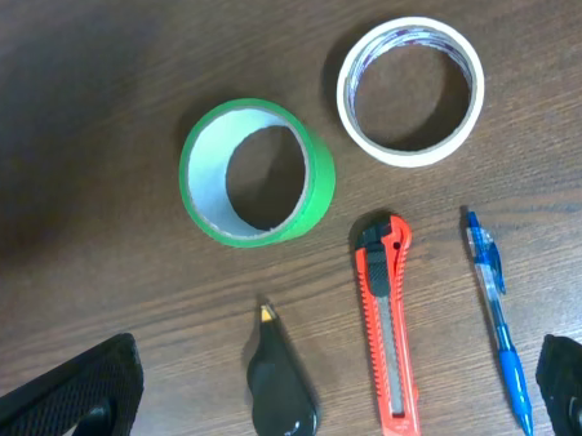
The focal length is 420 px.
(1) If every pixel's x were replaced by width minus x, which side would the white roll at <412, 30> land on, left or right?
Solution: Left
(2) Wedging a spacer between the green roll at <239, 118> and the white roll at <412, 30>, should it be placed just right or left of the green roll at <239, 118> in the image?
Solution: Right
